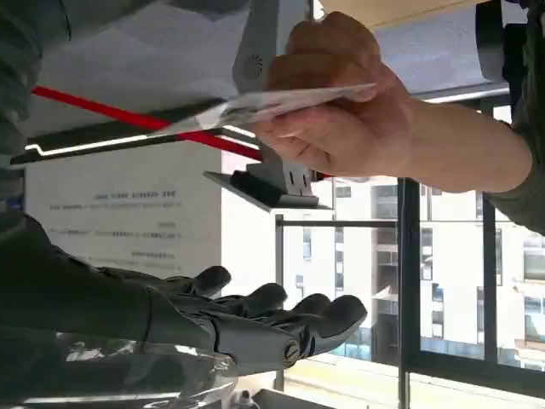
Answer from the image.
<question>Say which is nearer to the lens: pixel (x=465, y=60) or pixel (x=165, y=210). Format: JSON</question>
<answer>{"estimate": "pixel (x=465, y=60)"}</answer>
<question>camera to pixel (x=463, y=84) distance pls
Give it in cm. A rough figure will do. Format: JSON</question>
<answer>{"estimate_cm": 291}</answer>
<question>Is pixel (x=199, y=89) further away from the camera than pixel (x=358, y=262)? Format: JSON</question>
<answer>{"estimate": false}</answer>
